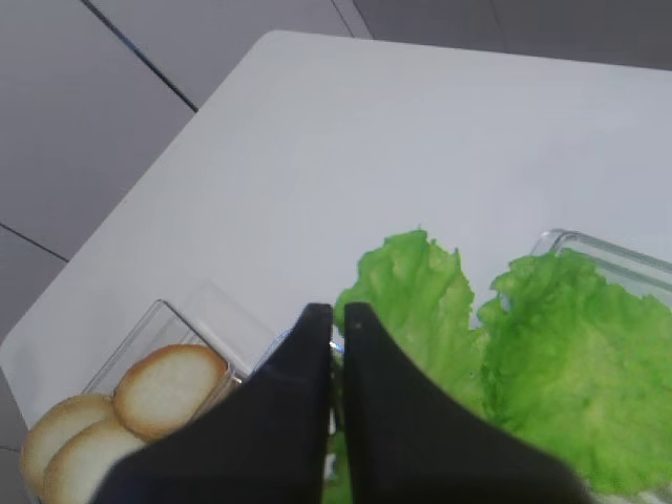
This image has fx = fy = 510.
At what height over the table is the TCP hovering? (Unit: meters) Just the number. 0.244
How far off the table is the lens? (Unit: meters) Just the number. 0.344
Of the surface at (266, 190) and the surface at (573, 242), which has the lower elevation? surface at (266, 190)
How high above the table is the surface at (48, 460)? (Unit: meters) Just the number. 0.067
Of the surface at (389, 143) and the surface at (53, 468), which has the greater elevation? surface at (53, 468)
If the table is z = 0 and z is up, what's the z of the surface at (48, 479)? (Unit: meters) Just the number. 0.067
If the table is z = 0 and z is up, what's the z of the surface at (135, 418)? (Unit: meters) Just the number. 0.055
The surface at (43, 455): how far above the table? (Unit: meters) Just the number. 0.069
